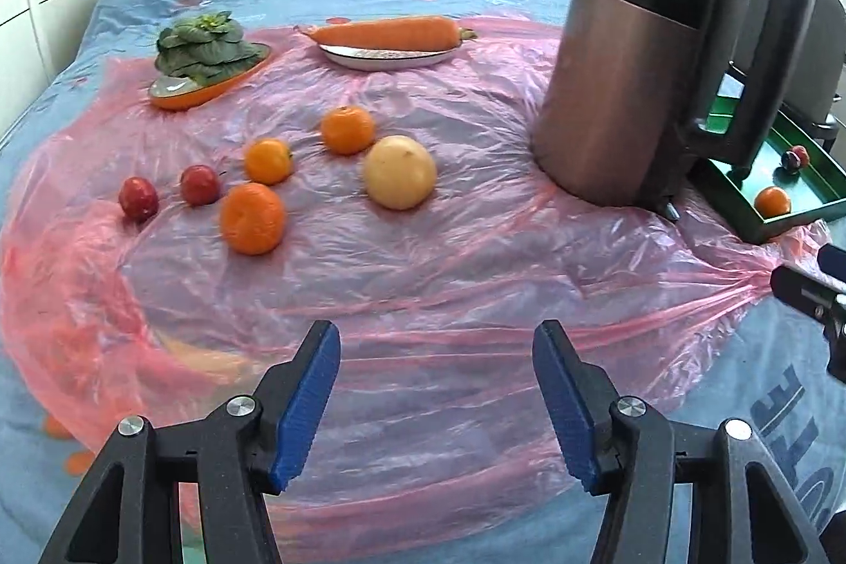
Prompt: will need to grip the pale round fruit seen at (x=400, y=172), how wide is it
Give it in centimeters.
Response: about 5.3 cm

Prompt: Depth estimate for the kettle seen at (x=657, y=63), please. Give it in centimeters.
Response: about 21.0 cm

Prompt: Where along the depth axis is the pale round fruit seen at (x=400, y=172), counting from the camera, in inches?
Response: about 10.2 in

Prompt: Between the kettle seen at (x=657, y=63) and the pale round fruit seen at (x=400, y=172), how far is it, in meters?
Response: about 0.187 m

